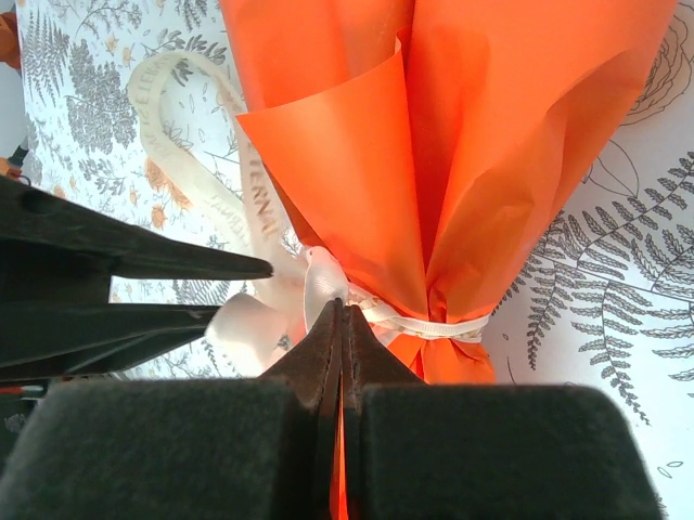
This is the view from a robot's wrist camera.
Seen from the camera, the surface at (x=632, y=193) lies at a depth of 15.0 centimeters.
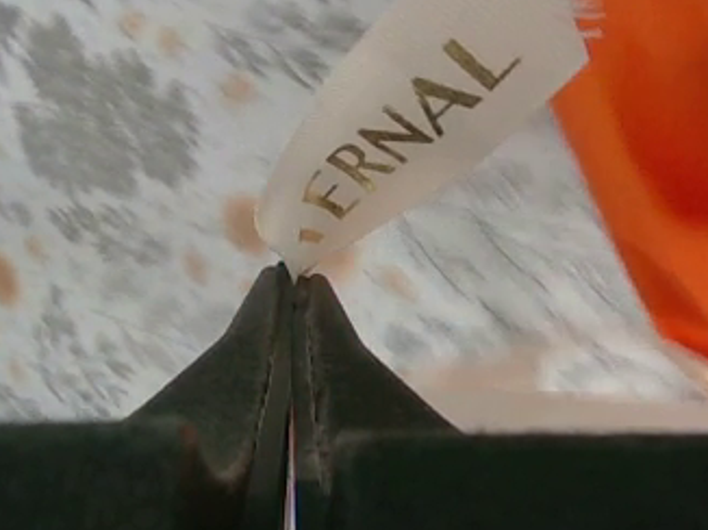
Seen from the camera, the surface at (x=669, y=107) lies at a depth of 24.0 centimeters.
